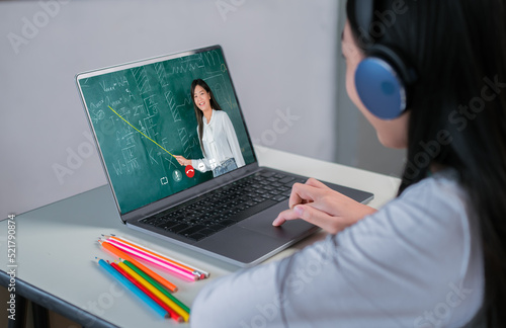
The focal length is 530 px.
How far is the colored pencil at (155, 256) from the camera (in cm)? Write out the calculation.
Edges: (102, 236), (205, 278)
Real size across the view ≈ 17.1 cm
Size in pixels = √((205 − 102)² + (278 − 236)²) = 111 px
Depth = focal length × real size / size in pixels = 530 × 17.1 / 111 = 81.6 cm
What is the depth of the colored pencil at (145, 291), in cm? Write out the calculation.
Edges: (116, 263), (183, 321)
Real size across the view ≈ 12.2 cm
Size in pixels = √((183 − 116)² + (321 − 263)²) = 89 px
Depth = focal length × real size / size in pixels = 530 × 12.2 / 89 = 72.7 cm
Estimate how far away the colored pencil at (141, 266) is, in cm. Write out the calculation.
Edges: (98, 240), (177, 290)
Real size across the view ≈ 14.0 cm
Size in pixels = √((177 − 98)² + (290 − 240)²) = 93 px
Depth = focal length × real size / size in pixels = 530 × 14.0 / 93 = 79.8 cm
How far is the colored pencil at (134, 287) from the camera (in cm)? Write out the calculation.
Edges: (95, 258), (168, 317)
Real size across the view ≈ 13.1 cm
Size in pixels = √((168 − 95)² + (317 − 258)²) = 94 px
Depth = focal length × real size / size in pixels = 530 × 13.1 / 94 = 73.9 cm
